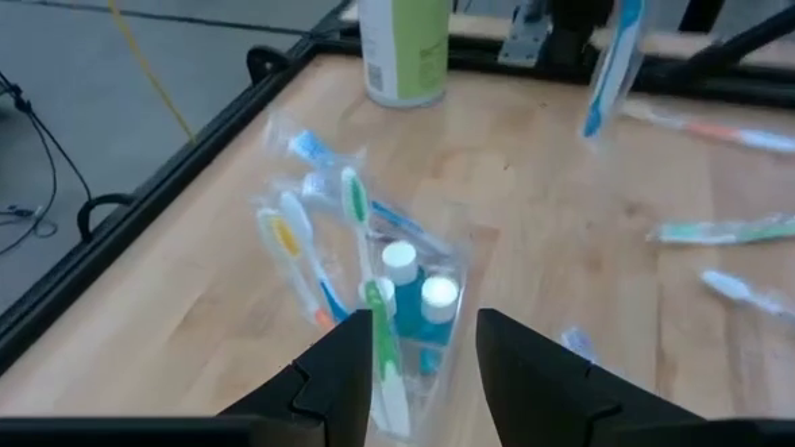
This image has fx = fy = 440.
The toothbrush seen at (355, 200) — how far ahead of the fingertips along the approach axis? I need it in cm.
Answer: 14.7
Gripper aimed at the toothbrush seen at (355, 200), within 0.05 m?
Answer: Yes
